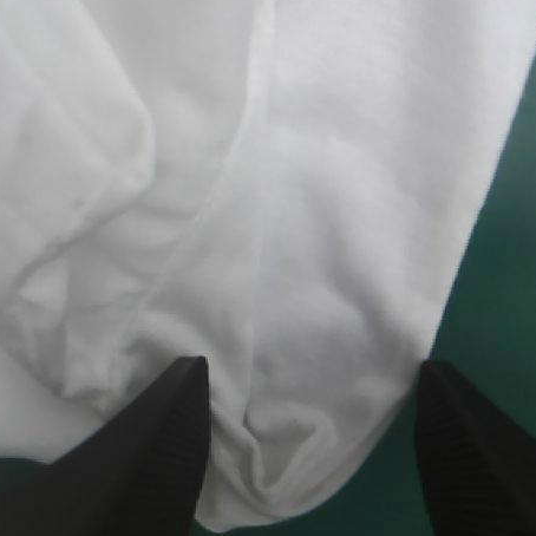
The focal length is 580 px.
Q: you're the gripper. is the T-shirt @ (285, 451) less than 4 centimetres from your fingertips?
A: yes
